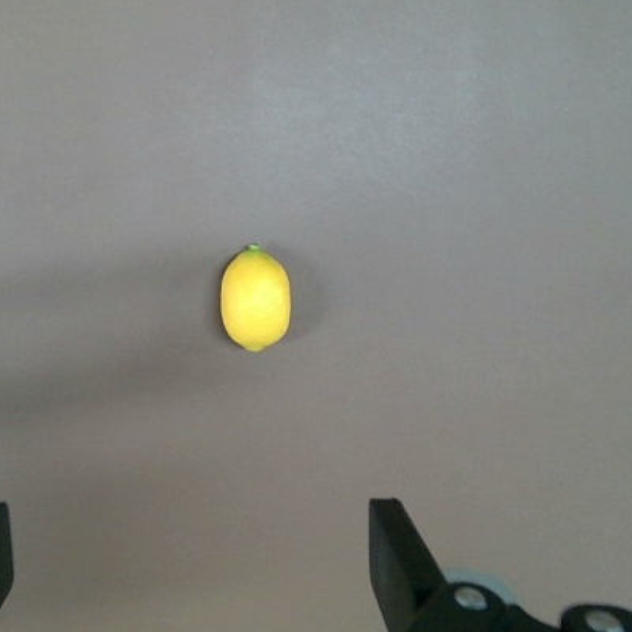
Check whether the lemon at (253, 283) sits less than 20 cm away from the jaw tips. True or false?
false
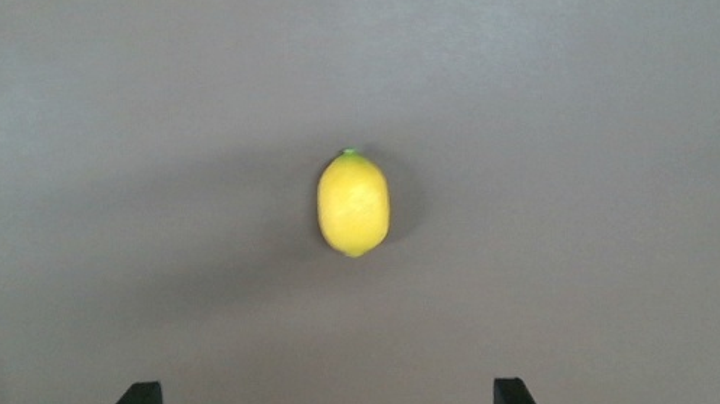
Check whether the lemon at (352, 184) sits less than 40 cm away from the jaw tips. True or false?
true
